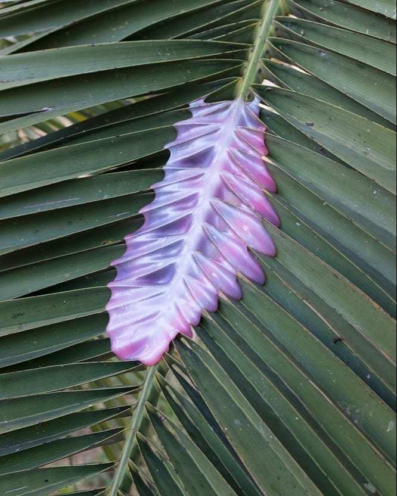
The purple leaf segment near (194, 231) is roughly 4.3 inches across.
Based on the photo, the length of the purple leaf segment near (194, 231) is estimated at 9.1 inches.
